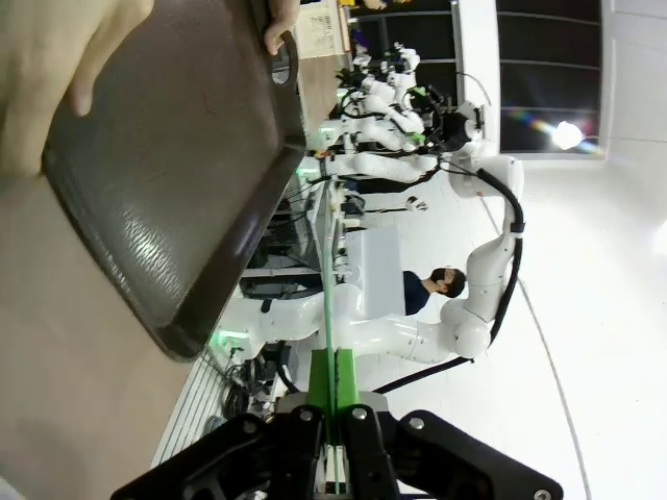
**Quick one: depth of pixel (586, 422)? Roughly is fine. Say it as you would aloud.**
two hundred twenty-nine centimetres

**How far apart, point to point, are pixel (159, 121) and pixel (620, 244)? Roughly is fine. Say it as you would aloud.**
four hundred ninety-two centimetres

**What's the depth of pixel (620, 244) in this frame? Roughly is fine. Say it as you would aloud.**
three hundred sixty-one centimetres

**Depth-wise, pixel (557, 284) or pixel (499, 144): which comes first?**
pixel (557, 284)

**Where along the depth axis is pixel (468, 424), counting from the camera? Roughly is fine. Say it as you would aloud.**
two hundred sixty centimetres

